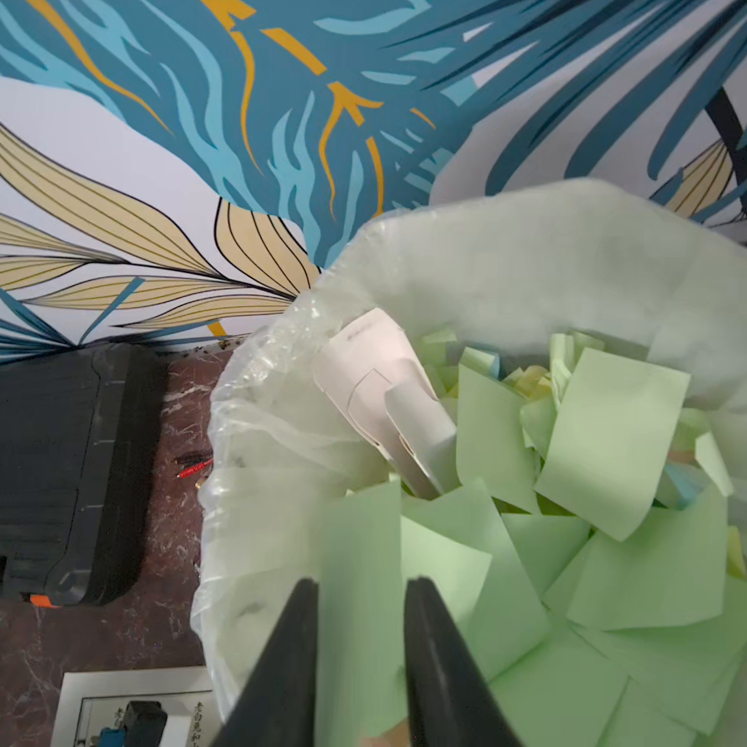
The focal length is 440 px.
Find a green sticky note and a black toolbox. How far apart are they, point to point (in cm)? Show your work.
Green sticky note: pixel (622, 397), depth: about 20.5 cm
Black toolbox: pixel (27, 504), depth: about 51.3 cm
Difference in the image plane: about 53.4 cm
Depth difference = 51.3 - 20.5 = 30.8 cm
Distance = sqrt(difference in the image plane^2 + depth difference^2) = sqrt(53.4^2 + 30.8^2) = 61.6 cm
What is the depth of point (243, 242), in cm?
42.4
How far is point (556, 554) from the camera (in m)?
0.214
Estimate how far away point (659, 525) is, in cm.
19.5
